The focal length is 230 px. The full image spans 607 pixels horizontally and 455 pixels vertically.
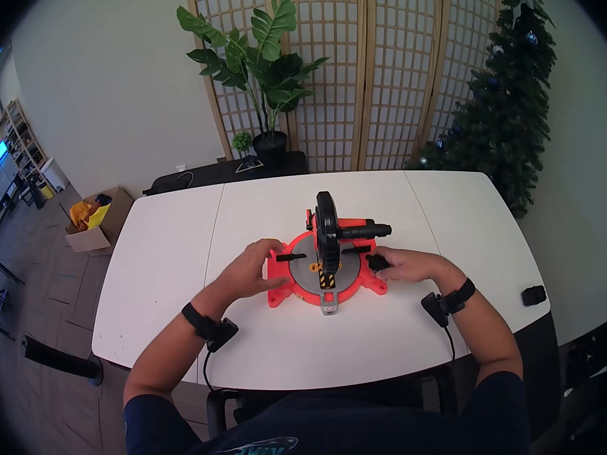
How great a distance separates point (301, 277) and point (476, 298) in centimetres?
34.6

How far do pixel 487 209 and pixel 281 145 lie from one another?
1.00m

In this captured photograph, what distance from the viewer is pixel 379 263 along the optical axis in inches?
16.45

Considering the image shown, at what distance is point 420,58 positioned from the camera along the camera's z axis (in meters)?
0.86

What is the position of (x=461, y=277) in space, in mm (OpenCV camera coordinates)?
(269, 84, 325)

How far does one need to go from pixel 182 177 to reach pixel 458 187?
4.695 feet

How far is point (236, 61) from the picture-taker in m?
0.80

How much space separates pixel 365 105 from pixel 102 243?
2013 millimetres

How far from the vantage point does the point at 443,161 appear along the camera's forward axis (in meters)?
1.03

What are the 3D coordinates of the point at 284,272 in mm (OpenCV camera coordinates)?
(-41, 95, 486)

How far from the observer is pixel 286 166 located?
124.7 centimetres

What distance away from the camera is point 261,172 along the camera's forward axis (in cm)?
117.6

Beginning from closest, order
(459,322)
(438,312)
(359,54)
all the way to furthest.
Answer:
1. (459,322)
2. (438,312)
3. (359,54)

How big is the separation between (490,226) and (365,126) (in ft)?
2.95

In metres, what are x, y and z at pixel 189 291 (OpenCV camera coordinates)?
(-0.277, 0.154, 0.502)

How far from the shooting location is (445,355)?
0.37 metres

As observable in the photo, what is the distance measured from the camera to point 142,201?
2.350 feet

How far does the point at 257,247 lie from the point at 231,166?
3.387 ft

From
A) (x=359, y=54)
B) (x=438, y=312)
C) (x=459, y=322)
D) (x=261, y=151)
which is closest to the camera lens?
(x=459, y=322)

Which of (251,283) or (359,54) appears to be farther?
(359,54)

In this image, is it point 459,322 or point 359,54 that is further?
point 359,54

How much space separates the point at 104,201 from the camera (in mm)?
1415
